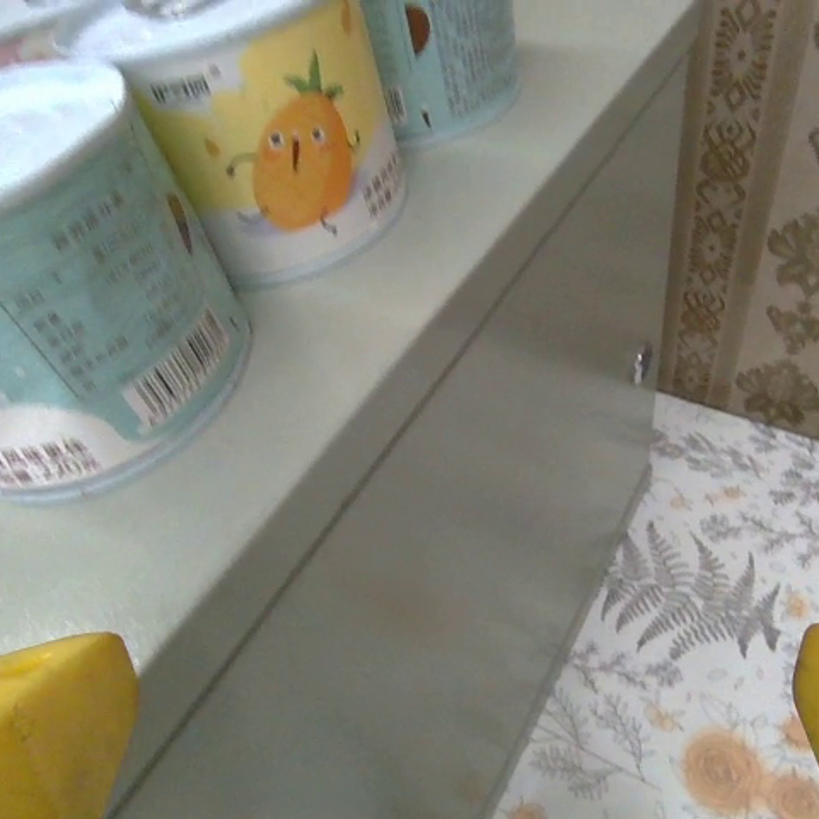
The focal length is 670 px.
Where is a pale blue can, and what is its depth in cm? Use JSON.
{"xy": [43, 290], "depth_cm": 11.4}
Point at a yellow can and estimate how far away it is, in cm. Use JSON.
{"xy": [273, 137], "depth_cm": 15.5}
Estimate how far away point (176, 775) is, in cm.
13.0
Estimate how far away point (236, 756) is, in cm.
14.6
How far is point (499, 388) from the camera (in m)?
0.213
